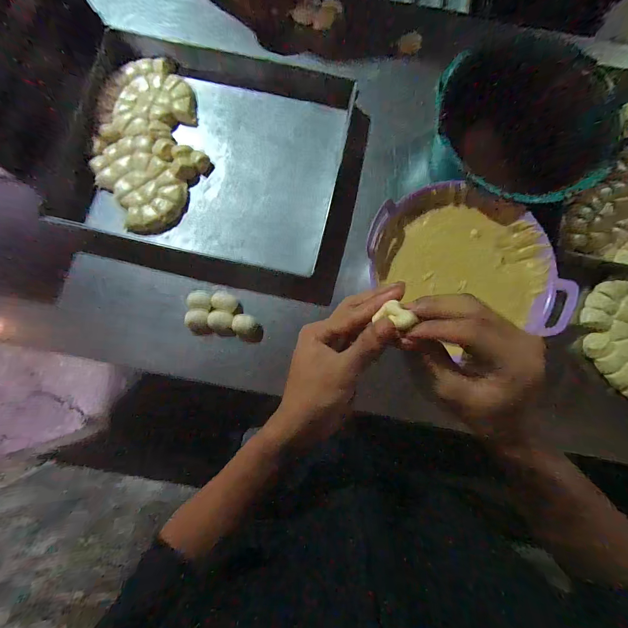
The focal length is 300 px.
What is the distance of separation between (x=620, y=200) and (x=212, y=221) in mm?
774

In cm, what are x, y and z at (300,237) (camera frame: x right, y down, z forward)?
(-2.6, -14.9, 57.1)

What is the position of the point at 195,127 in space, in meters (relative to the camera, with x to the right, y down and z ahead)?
(-0.243, -0.382, 0.606)

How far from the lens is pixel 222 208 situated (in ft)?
1.936

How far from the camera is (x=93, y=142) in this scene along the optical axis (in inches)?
22.34

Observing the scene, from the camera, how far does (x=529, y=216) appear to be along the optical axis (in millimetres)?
479

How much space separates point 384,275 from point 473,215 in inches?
7.04

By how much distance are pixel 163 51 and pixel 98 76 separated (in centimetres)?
13.6

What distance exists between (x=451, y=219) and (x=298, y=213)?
0.280 metres

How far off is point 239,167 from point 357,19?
1.321 ft

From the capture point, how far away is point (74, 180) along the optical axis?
0.556 meters

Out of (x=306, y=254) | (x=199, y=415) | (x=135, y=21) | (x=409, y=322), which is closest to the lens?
(x=409, y=322)

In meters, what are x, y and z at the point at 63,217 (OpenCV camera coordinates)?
(-0.460, -0.177, 0.543)

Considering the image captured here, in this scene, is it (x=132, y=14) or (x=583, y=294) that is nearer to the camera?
(x=583, y=294)

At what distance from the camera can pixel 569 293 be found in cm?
44.0

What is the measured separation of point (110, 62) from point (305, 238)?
52.5 centimetres

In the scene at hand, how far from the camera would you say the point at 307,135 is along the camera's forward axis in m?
0.606

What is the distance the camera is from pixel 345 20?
0.624 m

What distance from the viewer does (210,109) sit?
613mm

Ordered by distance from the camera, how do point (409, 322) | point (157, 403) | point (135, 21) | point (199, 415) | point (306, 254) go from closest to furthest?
point (409, 322)
point (157, 403)
point (199, 415)
point (306, 254)
point (135, 21)

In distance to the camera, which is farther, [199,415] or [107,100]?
[107,100]

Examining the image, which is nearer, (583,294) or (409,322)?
(409,322)

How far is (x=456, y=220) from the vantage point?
0.488 m
